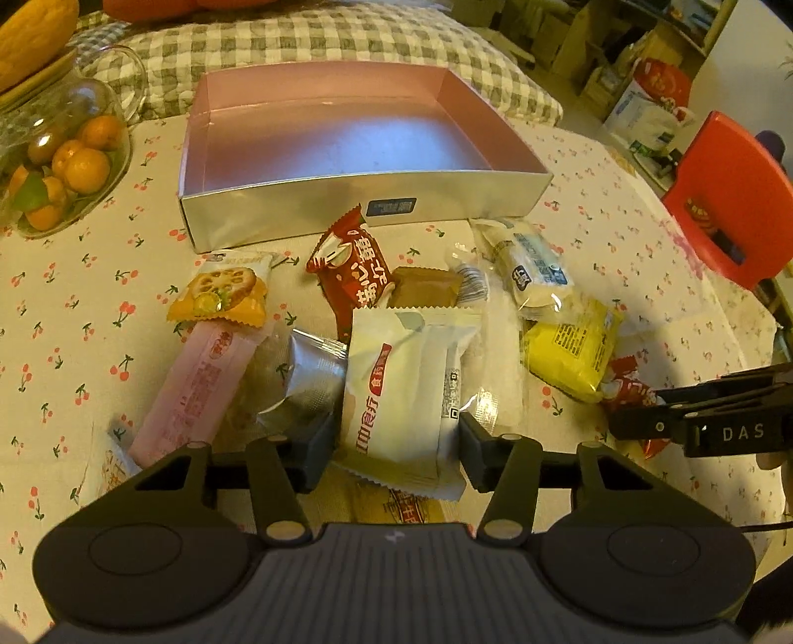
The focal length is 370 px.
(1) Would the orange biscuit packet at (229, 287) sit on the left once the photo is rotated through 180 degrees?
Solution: no
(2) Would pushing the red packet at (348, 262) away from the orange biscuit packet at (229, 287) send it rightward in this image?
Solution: yes
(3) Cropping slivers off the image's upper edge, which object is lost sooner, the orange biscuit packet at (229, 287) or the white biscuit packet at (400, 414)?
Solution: the orange biscuit packet
